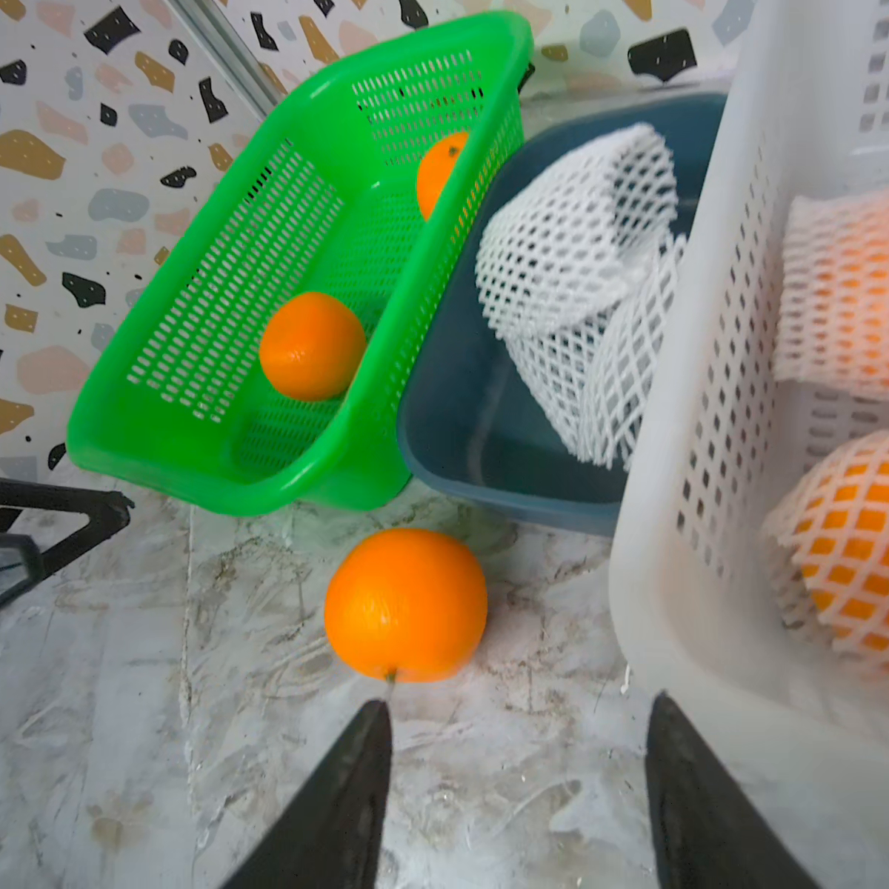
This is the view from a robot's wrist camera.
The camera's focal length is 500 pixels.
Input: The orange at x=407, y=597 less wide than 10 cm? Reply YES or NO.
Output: YES
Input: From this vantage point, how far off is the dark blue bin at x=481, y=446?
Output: 30.6 cm from the camera.
